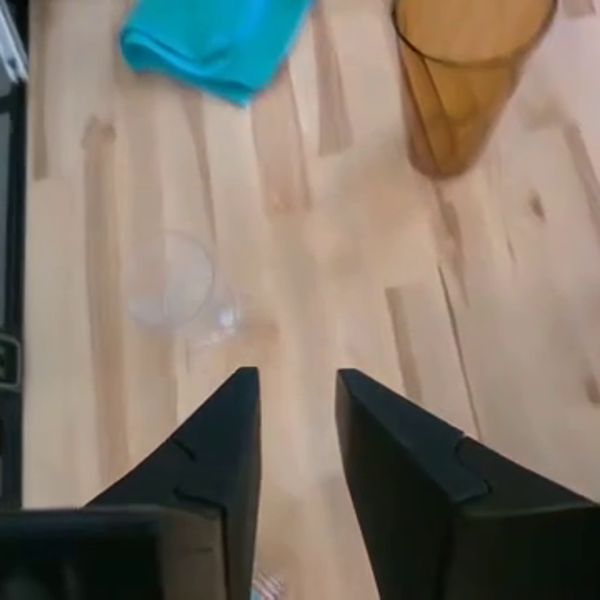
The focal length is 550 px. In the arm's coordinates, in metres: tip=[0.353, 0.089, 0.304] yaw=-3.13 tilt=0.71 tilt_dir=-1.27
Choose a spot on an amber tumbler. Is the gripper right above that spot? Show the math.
Amber tumbler: at (467, 39)
Where the gripper would land: (376, 452)
Error right in the picture ≈ 0.084 m
Error up in the picture ≈ 0.273 m
Picture right, in the arm's axes = (cos(yaw), sin(yaw)) = (cos(-3.13), sin(-3.13)) = (-1.000, -0.012)
Picture up, in the arm's axes = (-sin(yaw), cos(yaw)) = (0.012, -1.000)
Move = error right × picture right + error up × picture up = 0.084 × (-1.000, -0.012) + 0.273 × (0.012, -1.000) = (-0.081, -0.274) m
Target = tip + move = (0.353, 0.089) + (-0.081, -0.274) = (0.272, -0.185) m
Distance to move = √((-0.081)² + (-0.274)²) = 0.286 m
Lined up (within 0.02 m)? 0.286 ≥ 0.02, so no
